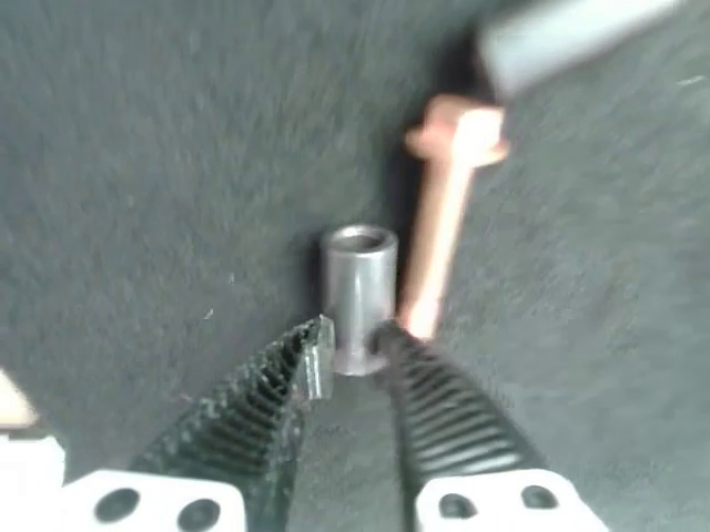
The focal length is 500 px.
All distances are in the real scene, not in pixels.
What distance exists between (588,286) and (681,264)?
24 mm

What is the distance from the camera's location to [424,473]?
8.2 centimetres

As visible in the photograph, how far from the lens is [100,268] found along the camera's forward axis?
0.453ft

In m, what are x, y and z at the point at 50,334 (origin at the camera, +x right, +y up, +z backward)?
(-0.086, -0.022, -0.146)

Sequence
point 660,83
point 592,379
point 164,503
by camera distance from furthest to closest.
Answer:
point 592,379 → point 660,83 → point 164,503

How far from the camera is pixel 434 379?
0.10 metres

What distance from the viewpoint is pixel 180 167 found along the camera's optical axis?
12.7cm

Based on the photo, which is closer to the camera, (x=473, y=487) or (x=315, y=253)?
(x=473, y=487)

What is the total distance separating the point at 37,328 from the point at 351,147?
10.4cm

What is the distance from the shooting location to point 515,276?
5.38 inches

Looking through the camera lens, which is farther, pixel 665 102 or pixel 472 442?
pixel 665 102

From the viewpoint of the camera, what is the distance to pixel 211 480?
8.1 centimetres

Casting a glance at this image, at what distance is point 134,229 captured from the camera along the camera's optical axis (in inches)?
5.26

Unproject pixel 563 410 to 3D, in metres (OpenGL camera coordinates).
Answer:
(0.064, -0.046, -0.153)

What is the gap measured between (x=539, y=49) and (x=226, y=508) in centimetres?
10.2

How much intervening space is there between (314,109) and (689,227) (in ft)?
0.33

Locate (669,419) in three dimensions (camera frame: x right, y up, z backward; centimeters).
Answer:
(9.7, -4.9, -15.3)

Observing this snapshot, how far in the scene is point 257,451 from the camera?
0.287ft

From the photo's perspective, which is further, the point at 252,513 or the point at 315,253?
the point at 315,253

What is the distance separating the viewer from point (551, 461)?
0.526 ft

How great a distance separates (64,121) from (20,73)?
0.01 meters

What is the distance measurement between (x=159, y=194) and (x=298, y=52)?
0.165ft

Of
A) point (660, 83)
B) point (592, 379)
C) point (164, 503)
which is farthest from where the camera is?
point (592, 379)
